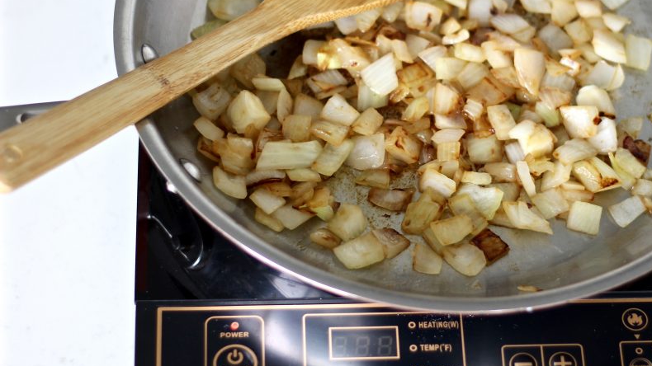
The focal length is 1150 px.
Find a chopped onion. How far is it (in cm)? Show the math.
Location: (288, 155)
Edges: (257, 159), (322, 149)
Size in pixels = √((322 − 257)² + (159 − 149)²) = 66 px
Physical size ≈ 3.1 cm
Depth = focal length × physical size / size in pixels = 1150 × 3.1 / 66 = 54.0 cm
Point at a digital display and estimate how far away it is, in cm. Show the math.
Location: (363, 342)
Edges: (328, 343), (398, 342)
Size in pixels = √((398 − 328)² + (343 − 342)²) = 70 px
Physical size ≈ 3.1 cm
Depth = focal length × physical size / size in pixels = 1150 × 3.1 / 70 = 50.9 cm
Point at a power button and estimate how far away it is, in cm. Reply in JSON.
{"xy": [234, 352], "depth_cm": 51.0}
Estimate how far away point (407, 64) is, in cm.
59.2
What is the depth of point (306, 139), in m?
0.56
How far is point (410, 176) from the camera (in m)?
0.57
